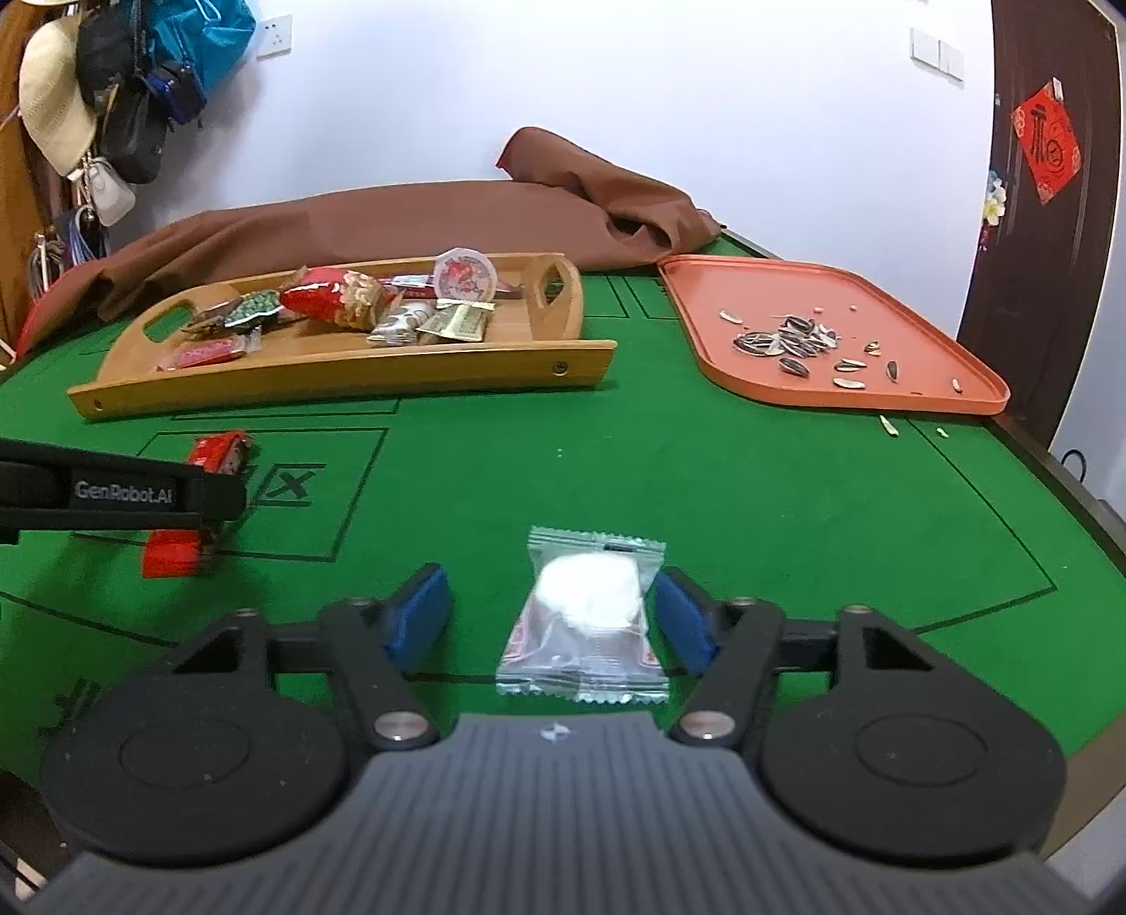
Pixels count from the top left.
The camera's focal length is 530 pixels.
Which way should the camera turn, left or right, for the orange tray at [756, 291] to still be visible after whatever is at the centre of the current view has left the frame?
right
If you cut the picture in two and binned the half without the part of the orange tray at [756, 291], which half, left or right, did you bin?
left
